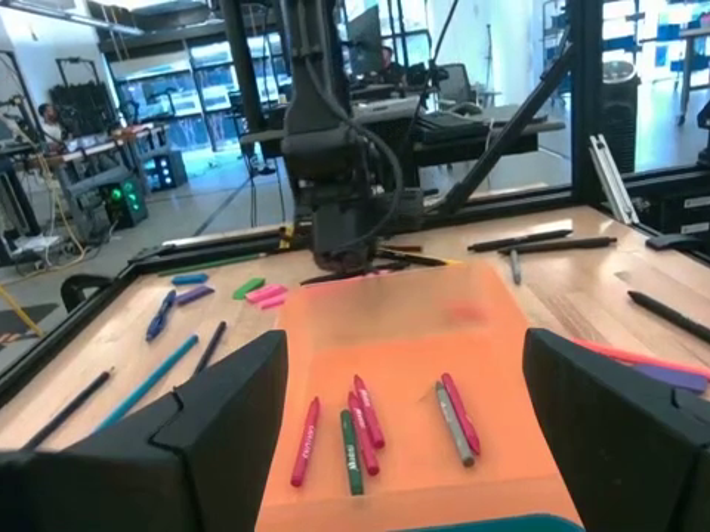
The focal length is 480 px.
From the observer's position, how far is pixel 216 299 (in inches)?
24.79

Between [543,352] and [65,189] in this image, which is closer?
[543,352]

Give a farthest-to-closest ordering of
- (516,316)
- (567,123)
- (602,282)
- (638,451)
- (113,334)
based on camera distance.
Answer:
(567,123), (113,334), (602,282), (516,316), (638,451)

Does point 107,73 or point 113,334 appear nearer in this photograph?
point 113,334

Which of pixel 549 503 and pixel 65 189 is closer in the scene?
pixel 549 503

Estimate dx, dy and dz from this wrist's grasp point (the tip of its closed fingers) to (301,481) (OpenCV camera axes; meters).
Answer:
(-0.048, 0.120, 0.201)

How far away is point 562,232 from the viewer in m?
0.638

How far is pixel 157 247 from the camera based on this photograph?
2.748 feet

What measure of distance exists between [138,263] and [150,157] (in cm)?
480.7

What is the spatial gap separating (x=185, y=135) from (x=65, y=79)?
120.2cm

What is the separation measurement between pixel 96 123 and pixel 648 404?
5.573 meters

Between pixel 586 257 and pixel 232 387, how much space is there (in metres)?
0.571

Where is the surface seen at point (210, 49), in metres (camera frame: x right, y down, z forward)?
(-1.521, -2.285, 5.077)

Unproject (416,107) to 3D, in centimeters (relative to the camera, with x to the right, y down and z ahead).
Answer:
(14.9, -38.5, 116.0)

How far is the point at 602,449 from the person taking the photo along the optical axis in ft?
0.251

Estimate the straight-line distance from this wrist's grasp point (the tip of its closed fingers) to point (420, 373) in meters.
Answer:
0.307

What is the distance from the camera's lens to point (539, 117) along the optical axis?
789mm

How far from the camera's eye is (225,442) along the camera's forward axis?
2.78 inches

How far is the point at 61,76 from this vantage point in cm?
472.4

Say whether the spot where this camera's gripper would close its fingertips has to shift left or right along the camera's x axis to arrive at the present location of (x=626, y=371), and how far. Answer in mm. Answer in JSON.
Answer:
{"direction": "right", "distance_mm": 34}

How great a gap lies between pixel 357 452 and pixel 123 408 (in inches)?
9.02

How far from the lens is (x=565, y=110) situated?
0.760m

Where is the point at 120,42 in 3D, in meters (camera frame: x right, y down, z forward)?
(-2.453, -2.344, 5.041)

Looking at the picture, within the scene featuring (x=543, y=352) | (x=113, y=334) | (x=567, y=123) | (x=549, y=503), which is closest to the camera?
(x=543, y=352)

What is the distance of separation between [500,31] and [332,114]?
4.310m

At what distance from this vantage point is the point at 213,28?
503.1 centimetres

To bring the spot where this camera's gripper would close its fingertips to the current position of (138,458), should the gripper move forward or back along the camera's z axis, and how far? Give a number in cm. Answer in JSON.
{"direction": "back", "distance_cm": 5.6}
